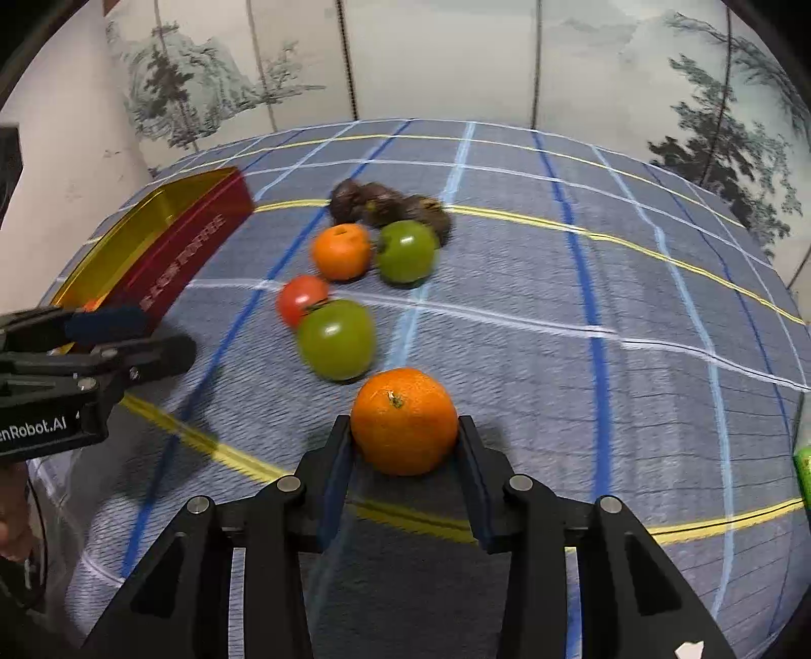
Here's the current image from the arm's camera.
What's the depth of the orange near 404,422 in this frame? Approximately 9.9 cm
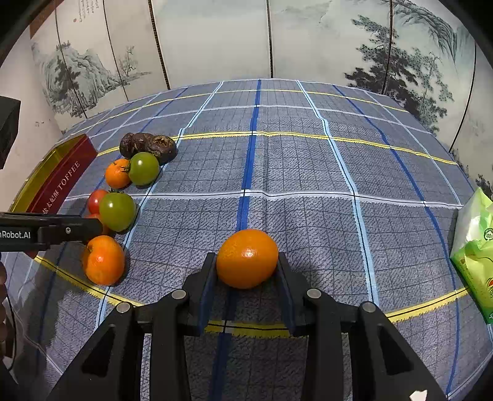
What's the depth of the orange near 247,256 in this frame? Approximately 9.9 cm
